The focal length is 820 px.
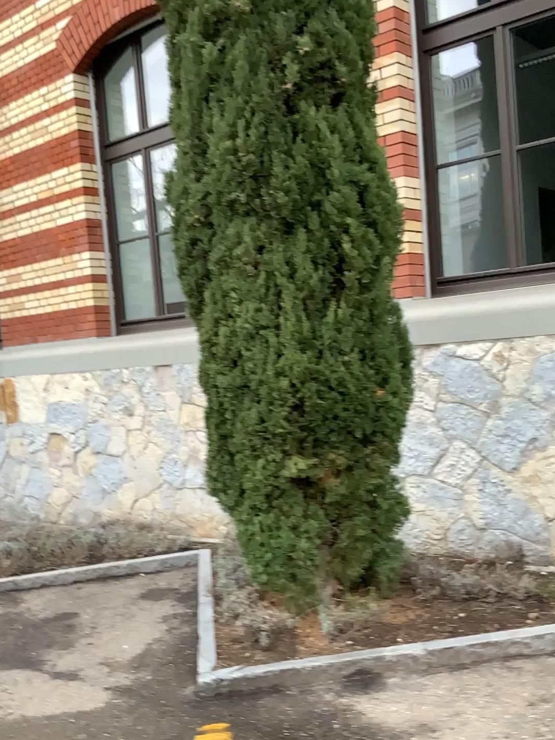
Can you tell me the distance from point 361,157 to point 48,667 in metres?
2.91

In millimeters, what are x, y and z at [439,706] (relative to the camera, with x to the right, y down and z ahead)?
(631, 1316, 3225)

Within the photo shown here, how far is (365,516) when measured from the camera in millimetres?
4024

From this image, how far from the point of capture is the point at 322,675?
11.8ft

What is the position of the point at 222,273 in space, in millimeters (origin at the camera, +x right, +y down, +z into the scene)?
(-257, -449, 3824)

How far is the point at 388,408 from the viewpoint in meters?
4.00

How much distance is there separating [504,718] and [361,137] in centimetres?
253

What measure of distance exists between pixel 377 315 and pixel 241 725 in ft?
6.22

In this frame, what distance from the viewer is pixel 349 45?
12.4ft

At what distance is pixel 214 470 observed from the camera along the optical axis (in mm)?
4109

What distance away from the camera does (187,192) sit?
3887 millimetres

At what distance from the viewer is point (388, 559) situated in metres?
4.15

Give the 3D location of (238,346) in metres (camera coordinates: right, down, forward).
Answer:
(-0.18, -0.11, 3.82)

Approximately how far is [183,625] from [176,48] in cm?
294

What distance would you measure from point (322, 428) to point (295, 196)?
3.48ft

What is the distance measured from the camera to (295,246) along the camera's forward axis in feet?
12.2

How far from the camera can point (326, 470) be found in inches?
154
